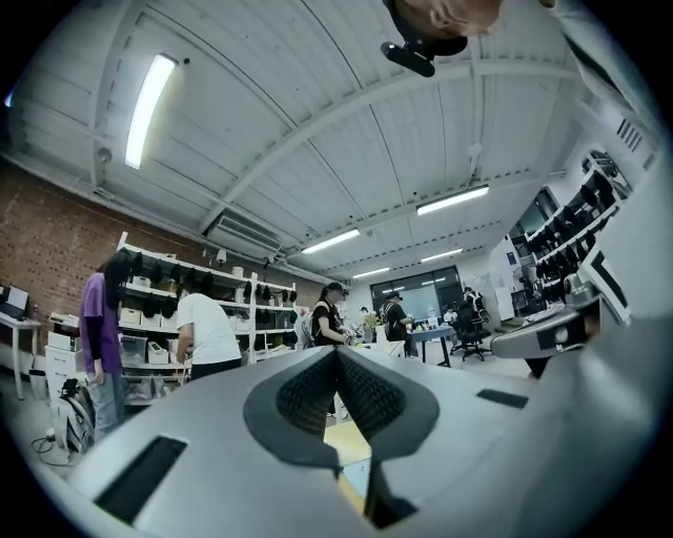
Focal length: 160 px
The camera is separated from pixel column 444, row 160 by 5.5 feet.
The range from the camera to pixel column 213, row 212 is 6.5 feet.
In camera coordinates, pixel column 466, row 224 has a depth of 10.4 feet.
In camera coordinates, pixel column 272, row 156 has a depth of 4.5 feet.
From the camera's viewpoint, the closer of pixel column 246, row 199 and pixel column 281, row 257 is pixel column 246, row 199.
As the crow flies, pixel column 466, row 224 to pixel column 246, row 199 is 15.4 feet.
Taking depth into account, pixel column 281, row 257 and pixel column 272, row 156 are 8.0 feet apart.
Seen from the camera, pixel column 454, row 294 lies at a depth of 14.3 feet.
